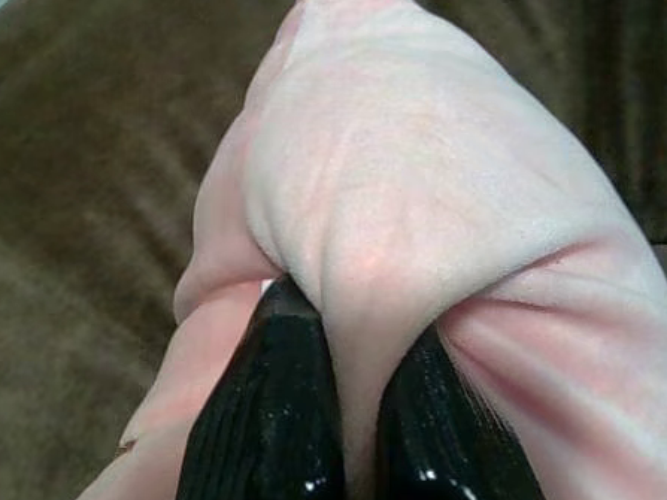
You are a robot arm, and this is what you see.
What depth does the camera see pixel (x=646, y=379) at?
4.0 in.
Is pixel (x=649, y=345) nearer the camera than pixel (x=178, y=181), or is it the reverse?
Pixel (x=649, y=345).
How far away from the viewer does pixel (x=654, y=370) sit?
4.1 in.
